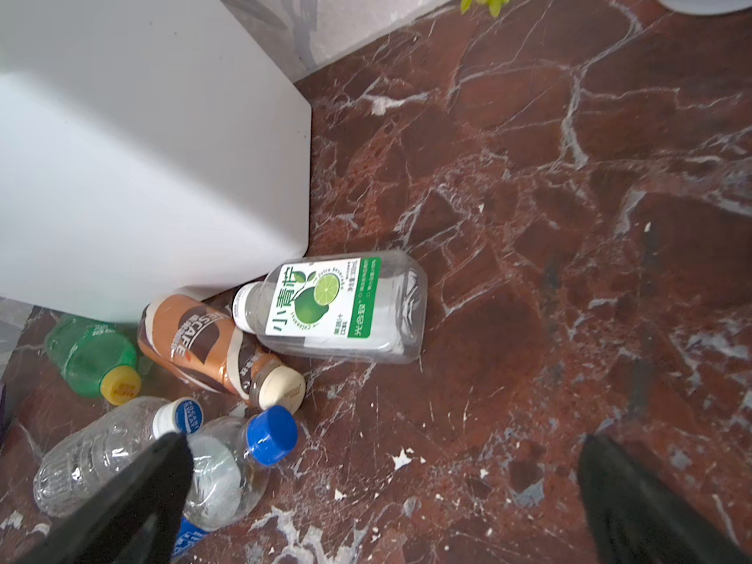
Which way would a fan aimed from the brown bottle at (x=194, y=345) at the lime bottle at (x=336, y=308) push the air, right or left as seen by the camera?
A: right
B: left
A
Making a two-panel strip of the lime bottle at (x=336, y=308) and the brown bottle at (x=194, y=345) arranged as they are in the photo, which panel goes on the right, the lime bottle at (x=336, y=308) or the brown bottle at (x=194, y=345)?
A: the lime bottle
B: the brown bottle
A
